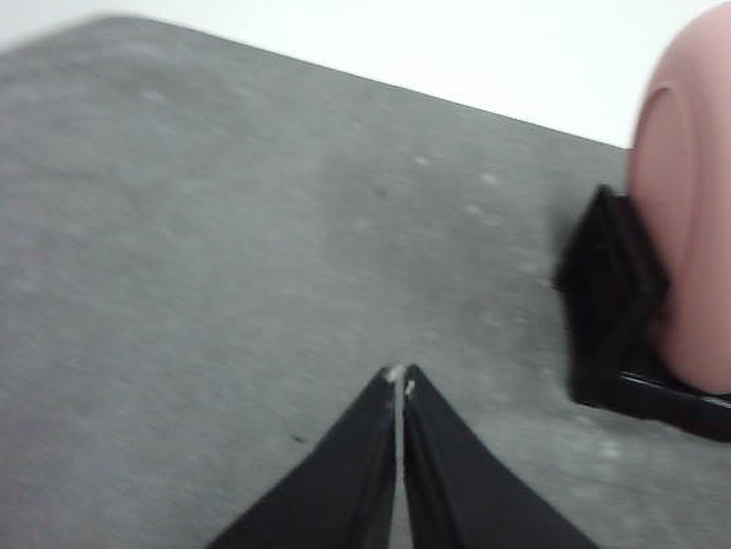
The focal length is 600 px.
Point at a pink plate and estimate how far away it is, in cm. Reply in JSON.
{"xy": [718, 164], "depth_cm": 25.0}
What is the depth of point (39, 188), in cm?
36.3
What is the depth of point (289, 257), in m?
0.368
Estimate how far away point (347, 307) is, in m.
0.340
